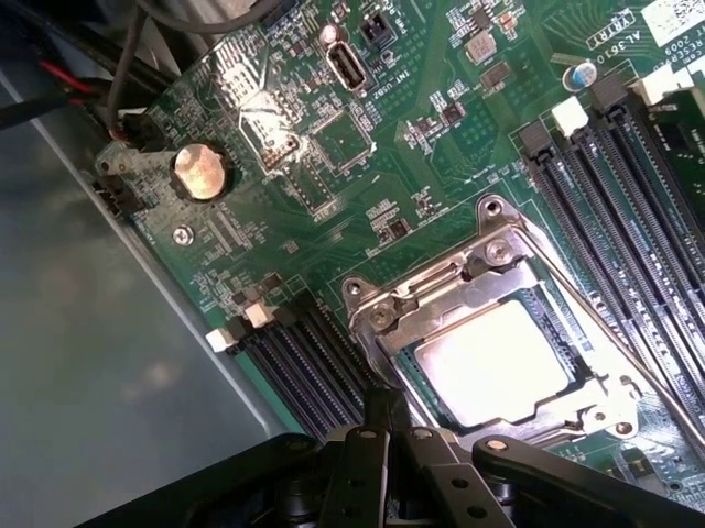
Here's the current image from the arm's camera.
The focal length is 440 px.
What's the distance between the socket at (490, 351) and the spot at (454, 460)?
about 62 mm
Depth check: which is nearer the camera, the spot at (445, 52) or the spot at (454, 460)?
the spot at (454, 460)
Depth reading at the socket at (490, 351)?
about 150 mm
So how far away from us is the spot at (364, 151) in this picture?
about 146 mm
